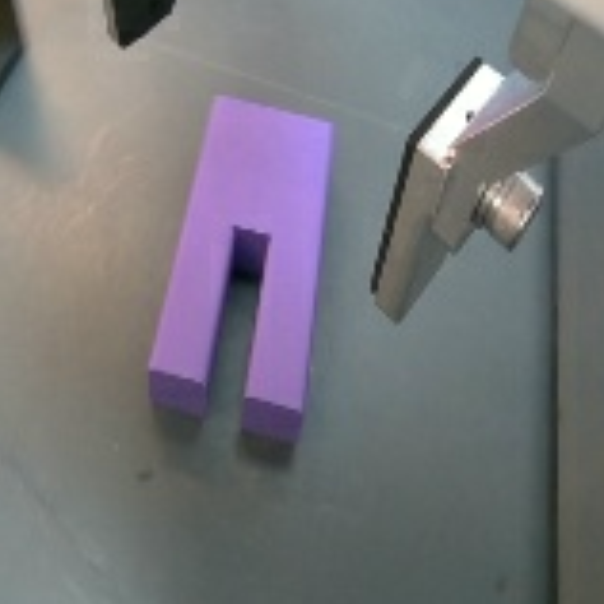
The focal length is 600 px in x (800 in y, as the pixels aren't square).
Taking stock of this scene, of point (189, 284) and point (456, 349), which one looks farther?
point (456, 349)

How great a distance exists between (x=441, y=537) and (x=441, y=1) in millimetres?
220

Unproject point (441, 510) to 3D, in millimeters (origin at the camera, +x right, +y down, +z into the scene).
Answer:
(46, 52, 211)

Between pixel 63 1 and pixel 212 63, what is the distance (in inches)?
3.29

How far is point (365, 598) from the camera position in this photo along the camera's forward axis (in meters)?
0.20

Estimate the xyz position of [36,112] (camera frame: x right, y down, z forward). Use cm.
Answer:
(-12.0, -6.4, 25.4)

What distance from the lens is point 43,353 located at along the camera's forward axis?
0.21 meters

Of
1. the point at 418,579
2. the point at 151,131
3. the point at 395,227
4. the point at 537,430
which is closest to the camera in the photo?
the point at 395,227

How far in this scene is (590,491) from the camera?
0.20 meters

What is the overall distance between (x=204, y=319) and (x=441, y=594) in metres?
0.10

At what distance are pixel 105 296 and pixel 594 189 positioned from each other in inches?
7.90

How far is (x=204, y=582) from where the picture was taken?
0.19 metres

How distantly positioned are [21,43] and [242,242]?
0.456ft

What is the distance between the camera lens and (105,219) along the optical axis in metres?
0.24

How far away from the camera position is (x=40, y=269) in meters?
0.22

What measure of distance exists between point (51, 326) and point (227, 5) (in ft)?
0.53

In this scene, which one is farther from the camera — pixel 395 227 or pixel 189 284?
pixel 189 284

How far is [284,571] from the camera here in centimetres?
19.4

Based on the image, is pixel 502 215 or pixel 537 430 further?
pixel 537 430

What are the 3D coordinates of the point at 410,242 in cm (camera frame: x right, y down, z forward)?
(2.2, -0.9, 12.3)

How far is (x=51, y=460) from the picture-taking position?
0.20 meters

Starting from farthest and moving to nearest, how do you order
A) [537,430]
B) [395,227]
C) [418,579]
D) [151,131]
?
[151,131] → [537,430] → [418,579] → [395,227]

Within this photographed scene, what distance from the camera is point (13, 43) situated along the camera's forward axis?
26.0 cm
